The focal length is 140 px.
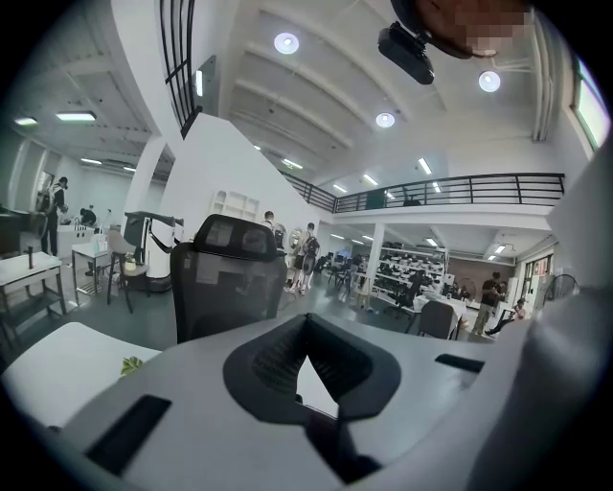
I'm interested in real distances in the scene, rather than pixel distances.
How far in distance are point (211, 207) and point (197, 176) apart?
0.752 meters

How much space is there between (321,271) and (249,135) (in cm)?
662.7

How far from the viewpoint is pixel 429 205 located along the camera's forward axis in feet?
9.380

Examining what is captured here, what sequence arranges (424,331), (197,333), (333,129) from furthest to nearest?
1. (333,129)
2. (424,331)
3. (197,333)

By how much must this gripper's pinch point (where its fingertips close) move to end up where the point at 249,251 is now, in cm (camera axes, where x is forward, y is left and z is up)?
(50.7, 24.9, 0.1)

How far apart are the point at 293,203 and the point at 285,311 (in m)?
2.576

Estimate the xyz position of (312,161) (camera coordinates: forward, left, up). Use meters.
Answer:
(6.474, -0.418, 3.768)

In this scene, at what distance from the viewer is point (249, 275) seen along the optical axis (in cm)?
61.2

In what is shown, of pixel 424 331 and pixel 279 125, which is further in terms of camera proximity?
pixel 279 125

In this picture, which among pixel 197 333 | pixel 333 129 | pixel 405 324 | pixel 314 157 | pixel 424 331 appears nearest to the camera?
pixel 197 333

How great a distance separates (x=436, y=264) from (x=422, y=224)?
1069mm

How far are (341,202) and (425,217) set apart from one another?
3.378 metres

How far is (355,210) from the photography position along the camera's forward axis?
5093 mm

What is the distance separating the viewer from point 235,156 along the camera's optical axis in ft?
9.406

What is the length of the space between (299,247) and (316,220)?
1.071m

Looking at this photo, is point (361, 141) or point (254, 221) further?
point (361, 141)

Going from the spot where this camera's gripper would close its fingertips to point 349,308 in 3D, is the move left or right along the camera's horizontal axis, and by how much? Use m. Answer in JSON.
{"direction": "right", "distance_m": 1.000}

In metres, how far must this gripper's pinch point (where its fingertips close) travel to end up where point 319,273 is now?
5.935

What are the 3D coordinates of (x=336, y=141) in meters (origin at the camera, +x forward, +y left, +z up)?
(5.227, -1.343, 4.053)

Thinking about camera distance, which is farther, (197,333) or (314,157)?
(314,157)

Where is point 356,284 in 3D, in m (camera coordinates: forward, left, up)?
(4.064, -1.566, -1.324)

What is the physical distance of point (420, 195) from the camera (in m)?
3.321

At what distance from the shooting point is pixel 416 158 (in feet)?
12.197

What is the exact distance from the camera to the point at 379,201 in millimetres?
4416

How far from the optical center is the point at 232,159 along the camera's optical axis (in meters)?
2.837

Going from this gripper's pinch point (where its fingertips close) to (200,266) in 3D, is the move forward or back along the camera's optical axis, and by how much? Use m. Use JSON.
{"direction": "forward", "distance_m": 0.392}

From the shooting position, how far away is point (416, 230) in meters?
3.863
